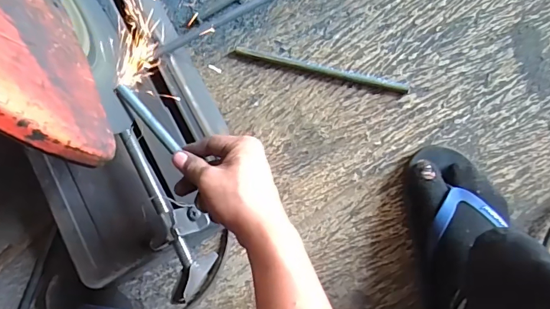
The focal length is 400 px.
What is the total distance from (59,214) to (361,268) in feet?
1.365

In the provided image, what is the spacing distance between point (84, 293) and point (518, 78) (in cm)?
65.3

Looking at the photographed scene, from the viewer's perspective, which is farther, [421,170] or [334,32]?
[334,32]

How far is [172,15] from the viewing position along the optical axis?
24.34 inches

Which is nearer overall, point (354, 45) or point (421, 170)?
point (421, 170)

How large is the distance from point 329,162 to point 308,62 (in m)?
0.146

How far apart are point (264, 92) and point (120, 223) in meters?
0.267

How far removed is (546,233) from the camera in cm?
49.8

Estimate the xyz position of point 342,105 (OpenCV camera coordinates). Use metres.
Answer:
(0.095, -0.068, 0.567)

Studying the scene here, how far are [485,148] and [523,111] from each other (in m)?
0.068

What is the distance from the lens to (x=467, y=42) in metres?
0.546

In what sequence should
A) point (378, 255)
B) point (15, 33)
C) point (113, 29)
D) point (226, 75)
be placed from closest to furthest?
point (15, 33)
point (113, 29)
point (378, 255)
point (226, 75)

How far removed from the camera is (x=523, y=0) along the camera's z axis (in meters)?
0.538

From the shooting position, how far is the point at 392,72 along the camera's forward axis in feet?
1.837

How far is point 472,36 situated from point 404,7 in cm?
9.9

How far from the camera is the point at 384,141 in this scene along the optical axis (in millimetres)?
553

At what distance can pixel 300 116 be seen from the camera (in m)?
0.575

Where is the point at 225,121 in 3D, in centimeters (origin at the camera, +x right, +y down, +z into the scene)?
(-7.2, -4.8, 58.9)

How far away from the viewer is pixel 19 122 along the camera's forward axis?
9.10 inches

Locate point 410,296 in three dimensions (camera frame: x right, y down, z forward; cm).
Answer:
(17.7, 18.6, 53.0)

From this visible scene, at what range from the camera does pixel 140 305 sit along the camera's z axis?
58.7cm

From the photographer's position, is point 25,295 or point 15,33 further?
point 25,295

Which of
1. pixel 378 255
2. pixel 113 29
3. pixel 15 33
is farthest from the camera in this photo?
pixel 378 255
